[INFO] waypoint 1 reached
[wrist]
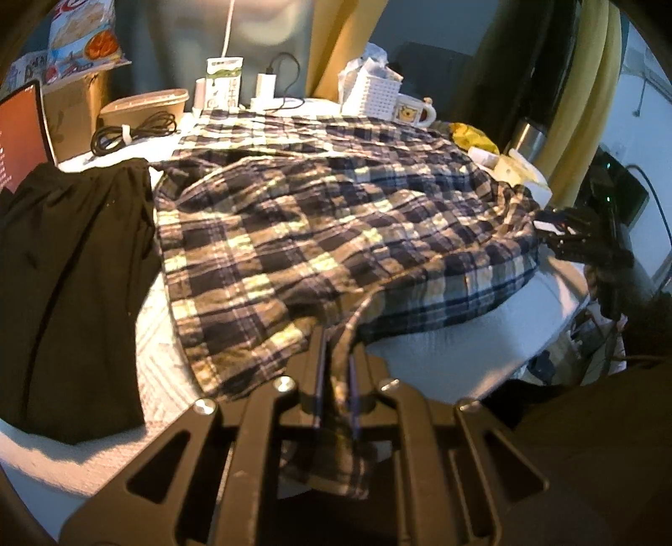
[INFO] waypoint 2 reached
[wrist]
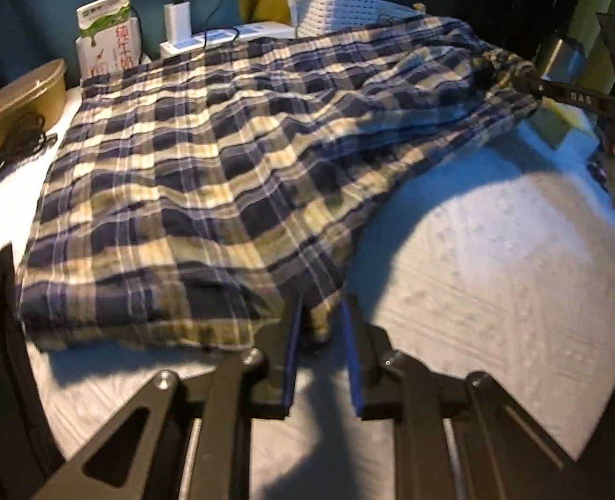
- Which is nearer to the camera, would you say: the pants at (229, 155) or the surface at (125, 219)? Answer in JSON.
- {"value": "surface at (125, 219)"}
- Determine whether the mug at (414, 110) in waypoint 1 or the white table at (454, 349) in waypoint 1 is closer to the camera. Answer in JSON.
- {"value": "white table"}
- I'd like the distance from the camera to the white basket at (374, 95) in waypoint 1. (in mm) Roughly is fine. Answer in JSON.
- {"value_mm": 427}
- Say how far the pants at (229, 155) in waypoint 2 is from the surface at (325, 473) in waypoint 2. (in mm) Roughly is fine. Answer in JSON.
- {"value_mm": 180}
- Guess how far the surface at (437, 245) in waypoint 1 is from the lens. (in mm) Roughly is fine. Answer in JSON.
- {"value_mm": 216}
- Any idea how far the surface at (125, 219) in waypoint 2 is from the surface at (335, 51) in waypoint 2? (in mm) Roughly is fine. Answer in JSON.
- {"value_mm": 226}
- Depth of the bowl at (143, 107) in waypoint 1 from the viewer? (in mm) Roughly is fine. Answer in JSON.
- {"value_mm": 258}
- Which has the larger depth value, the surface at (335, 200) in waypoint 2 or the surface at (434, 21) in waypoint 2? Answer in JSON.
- {"value": "surface at (434, 21) in waypoint 2"}
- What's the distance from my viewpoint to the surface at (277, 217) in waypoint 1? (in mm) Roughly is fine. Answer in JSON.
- {"value_mm": 192}
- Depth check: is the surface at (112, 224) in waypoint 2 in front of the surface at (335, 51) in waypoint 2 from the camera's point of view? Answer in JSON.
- {"value": true}
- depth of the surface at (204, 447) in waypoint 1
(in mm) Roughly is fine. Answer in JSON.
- {"value_mm": 50}
